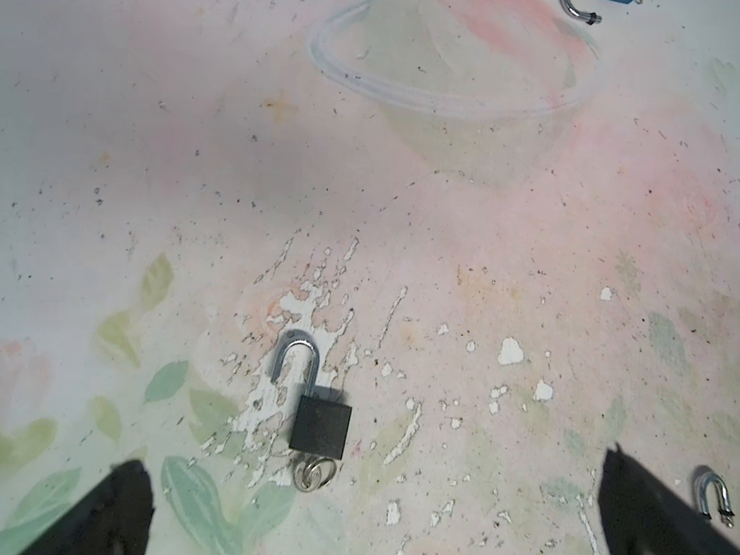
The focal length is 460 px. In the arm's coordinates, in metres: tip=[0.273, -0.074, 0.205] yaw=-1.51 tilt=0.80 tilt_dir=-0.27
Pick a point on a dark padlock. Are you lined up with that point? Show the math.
Dark padlock: at (319, 431)
Going straight down, the gripper lands at: (260, 398)
Error right in the image ~ 0.034 m
Error up in the image ~ -0.017 m
Image right, in the arm's axes = (cos(yaw), sin(yaw)) = (cos(-1.51), sin(-1.51)) = (0.061, -0.998)
Image up, in the arm's axes = (-sin(yaw), cos(yaw)) = (0.998, 0.061)
Move = error right * image right + error up * image up = 0.034 * (0.061, -0.998) + (-0.017) * (0.998, 0.061) = (-0.015, -0.035) m
New position = tip + move = (0.273, -0.074) + (-0.015, -0.035) = (0.258, -0.109) m
Length of the move = sqrt((-0.015)**2 + (-0.035)**2) = 0.038 m
Lined up (within 0.02 m)? 0.038 >= 0.02, so no
